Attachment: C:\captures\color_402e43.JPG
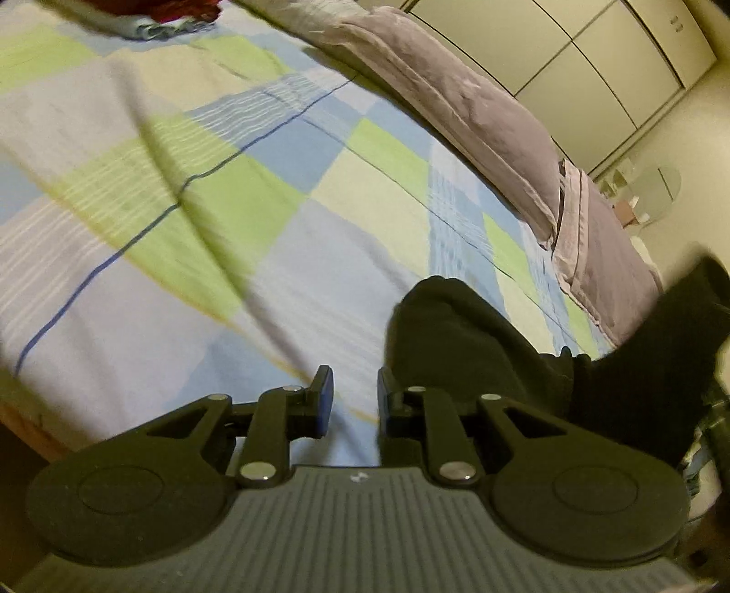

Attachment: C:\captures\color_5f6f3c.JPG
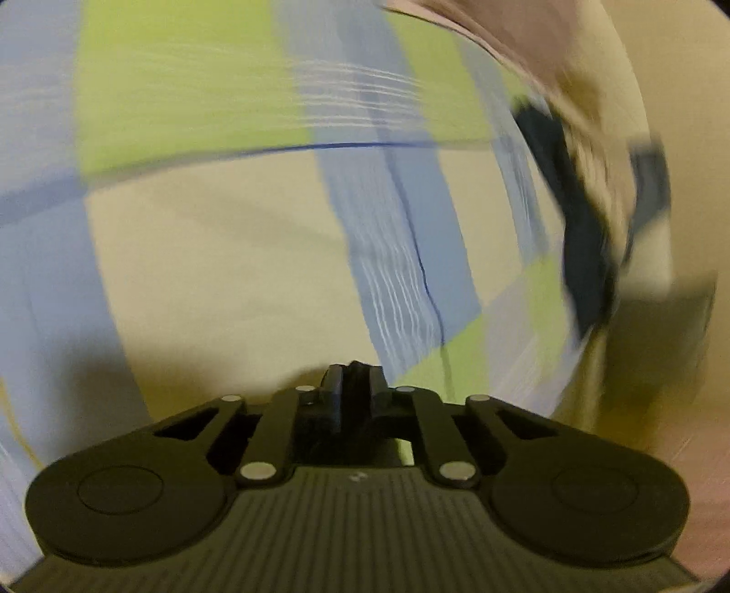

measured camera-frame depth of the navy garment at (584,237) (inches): 21.1
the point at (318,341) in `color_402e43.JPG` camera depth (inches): 8.2
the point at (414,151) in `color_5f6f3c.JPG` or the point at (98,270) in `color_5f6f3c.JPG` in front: point at (98,270) in `color_5f6f3c.JPG`
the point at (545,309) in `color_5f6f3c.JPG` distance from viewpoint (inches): 17.2
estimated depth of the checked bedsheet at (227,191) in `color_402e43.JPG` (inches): 9.1
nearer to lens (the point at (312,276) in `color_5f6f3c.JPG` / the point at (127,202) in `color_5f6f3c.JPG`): point at (127,202) in `color_5f6f3c.JPG`
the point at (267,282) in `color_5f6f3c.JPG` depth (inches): 6.9
